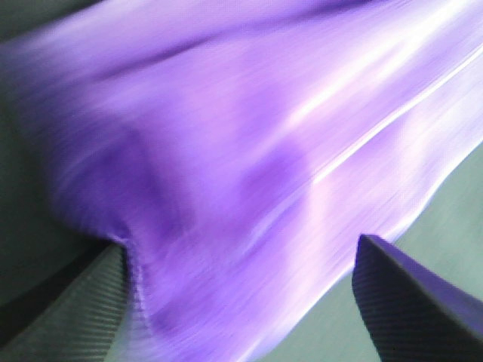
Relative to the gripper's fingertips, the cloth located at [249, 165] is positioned 0 cm to the right, 3 cm up and 2 cm forward.
